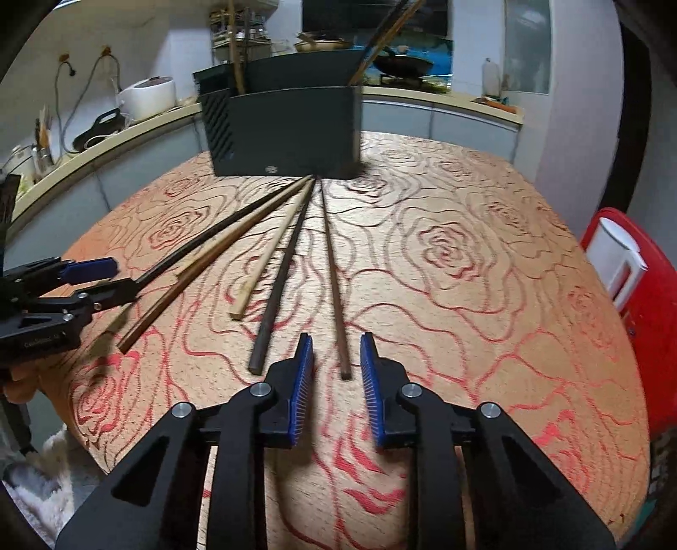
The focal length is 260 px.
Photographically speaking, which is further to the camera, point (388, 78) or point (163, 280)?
point (388, 78)

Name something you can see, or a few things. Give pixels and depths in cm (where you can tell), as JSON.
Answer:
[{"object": "black utensil holder", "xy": [284, 131], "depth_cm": 26.8}, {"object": "red chair", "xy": [635, 296]}]

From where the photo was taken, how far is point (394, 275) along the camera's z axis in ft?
0.569

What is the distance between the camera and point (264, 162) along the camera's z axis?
30.3cm

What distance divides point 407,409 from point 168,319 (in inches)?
5.99

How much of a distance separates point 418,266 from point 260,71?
314mm

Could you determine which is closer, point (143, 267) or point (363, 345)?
point (363, 345)

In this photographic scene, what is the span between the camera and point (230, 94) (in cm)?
24.5

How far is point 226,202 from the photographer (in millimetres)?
261

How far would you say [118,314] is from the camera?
0.145 m

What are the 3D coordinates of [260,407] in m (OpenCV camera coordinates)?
(-0.024, 0.041, 0.072)

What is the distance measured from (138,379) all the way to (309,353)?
4.19 inches

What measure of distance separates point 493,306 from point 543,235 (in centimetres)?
15.6

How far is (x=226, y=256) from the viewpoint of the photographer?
190 millimetres

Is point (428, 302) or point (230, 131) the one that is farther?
point (230, 131)

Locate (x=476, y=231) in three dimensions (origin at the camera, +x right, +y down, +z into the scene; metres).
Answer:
(0.131, -0.044, 0.217)

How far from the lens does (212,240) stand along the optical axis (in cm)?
20.7

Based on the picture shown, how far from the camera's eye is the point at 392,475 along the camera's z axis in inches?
3.32
